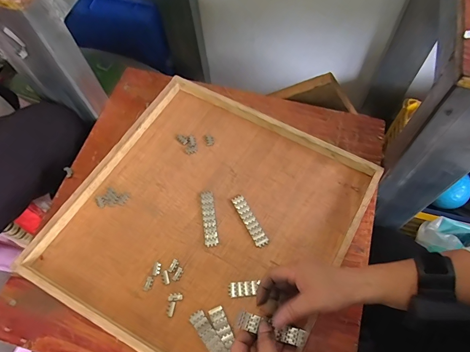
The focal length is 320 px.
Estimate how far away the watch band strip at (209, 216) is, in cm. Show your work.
Edge pixels: (205, 191), (212, 247)
True size ≈ 8.7 cm
Size in pixels = √((212 − 205)² + (247 − 191)²) = 56 px
Distance from the camera = focal length × true size / size in pixels = 320 × 8.7 / 56 = 49.7 cm
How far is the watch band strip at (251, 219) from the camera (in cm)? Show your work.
Edge pixels: (235, 196), (264, 246)
True size ≈ 9.0 cm
Size in pixels = √((264 − 235)² + (246 − 196)²) = 58 px
Distance from the camera = focal length × true size / size in pixels = 320 × 9.0 / 58 = 49.7 cm
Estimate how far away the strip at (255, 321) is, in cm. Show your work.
Edge pixels: (238, 318), (306, 340)
True size ≈ 8.5 cm
Size in pixels = √((306 − 238)² + (340 − 318)²) = 71 px
Distance from the camera = focal length × true size / size in pixels = 320 × 8.5 / 71 = 38.3 cm
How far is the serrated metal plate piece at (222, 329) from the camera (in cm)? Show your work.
Edge pixels: (213, 307), (230, 347)
True size ≈ 5.7 cm
Size in pixels = √((230 − 213)² + (347 − 307)²) = 43 px
Distance from the camera = focal length × true size / size in pixels = 320 × 5.7 / 43 = 42.4 cm
